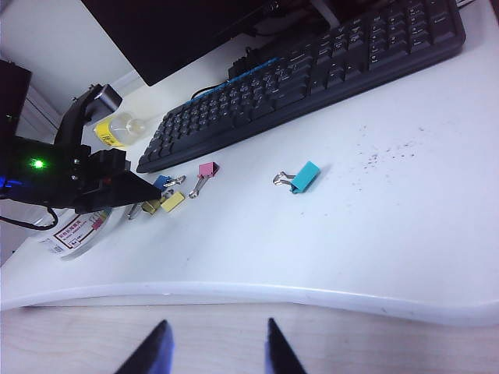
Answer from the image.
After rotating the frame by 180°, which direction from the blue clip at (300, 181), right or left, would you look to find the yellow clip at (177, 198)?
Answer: right
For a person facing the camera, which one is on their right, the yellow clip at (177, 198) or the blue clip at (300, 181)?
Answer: the yellow clip
